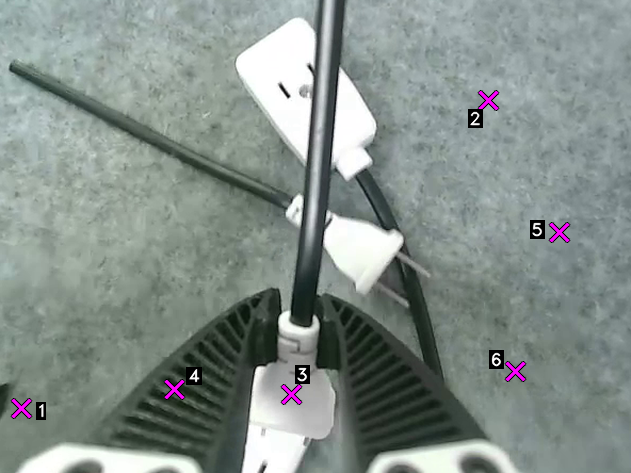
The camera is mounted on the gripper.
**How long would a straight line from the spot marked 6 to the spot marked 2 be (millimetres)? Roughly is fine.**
102 millimetres

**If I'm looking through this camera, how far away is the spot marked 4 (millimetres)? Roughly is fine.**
93 millimetres

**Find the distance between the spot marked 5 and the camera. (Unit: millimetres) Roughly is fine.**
180 millimetres

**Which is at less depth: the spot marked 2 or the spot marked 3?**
the spot marked 3

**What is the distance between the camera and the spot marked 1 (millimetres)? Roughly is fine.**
185 millimetres

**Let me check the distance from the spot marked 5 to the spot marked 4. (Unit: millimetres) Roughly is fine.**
149 millimetres

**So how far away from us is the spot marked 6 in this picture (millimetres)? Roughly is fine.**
174 millimetres

